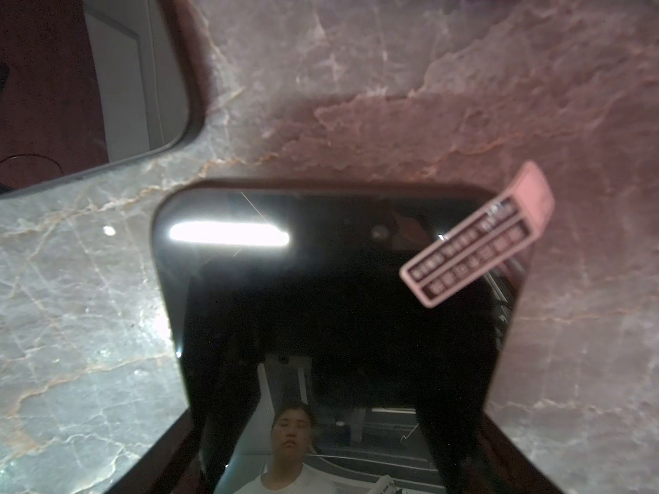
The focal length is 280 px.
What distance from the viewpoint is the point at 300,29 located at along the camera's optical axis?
71 millimetres

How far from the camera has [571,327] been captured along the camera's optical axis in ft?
0.307

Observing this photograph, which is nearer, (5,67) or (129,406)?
(5,67)

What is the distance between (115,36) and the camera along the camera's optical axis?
70 mm

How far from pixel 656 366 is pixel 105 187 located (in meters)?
0.187

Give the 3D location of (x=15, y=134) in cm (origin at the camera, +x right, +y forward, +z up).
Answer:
(-8.4, 7.3, 2.8)

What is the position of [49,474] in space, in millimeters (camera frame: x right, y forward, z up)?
(-106, 106, -80)

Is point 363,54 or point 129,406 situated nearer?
point 363,54

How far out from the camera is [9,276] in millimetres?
87

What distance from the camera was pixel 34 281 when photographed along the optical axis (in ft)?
0.286

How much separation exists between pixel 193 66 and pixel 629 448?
0.190m

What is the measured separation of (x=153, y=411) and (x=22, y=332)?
1.93 inches

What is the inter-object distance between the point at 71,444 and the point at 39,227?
7.6cm

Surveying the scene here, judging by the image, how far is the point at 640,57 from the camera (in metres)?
0.074

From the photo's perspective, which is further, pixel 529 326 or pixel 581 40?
pixel 529 326

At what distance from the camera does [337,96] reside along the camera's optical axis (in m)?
0.075

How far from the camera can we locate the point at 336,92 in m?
0.075
